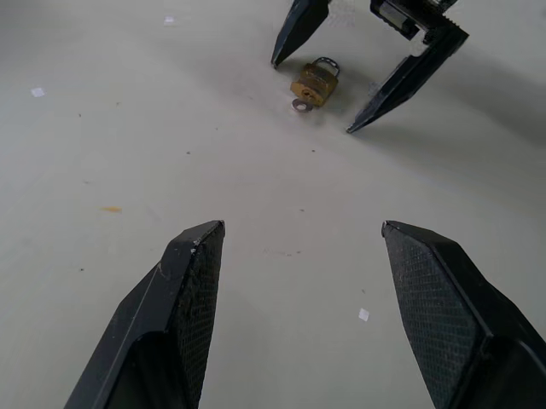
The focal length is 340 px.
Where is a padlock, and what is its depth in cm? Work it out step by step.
Position in the image: (313, 83)
Edges: (302, 70), (332, 91)
Apparent size = sqrt((332 - 302)^2 + (91 - 70)^2) = 37 px
True size ≈ 2.4 cm
Depth = focal length * true size / apparent size = 340 * 2.4 / 37 = 22.1 cm
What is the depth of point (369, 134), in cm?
21.8
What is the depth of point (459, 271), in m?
0.070
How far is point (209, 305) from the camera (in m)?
0.083
